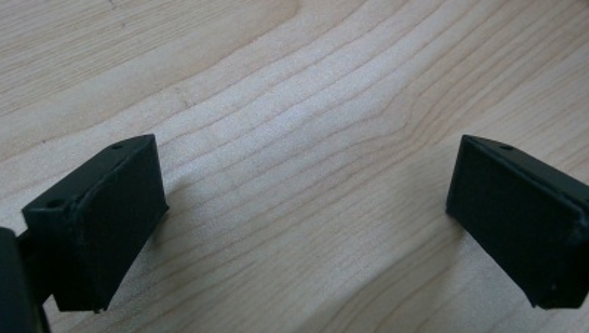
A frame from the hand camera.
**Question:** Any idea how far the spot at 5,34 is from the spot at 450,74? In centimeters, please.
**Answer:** about 17.5 cm

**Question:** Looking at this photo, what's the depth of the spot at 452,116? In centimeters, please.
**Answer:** about 11.9 cm

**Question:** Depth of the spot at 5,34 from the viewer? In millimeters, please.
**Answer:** about 122 mm

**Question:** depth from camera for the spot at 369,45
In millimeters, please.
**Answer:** about 129 mm

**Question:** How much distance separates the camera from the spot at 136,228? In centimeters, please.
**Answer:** about 7.5 cm

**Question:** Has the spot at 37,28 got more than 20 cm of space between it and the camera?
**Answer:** no

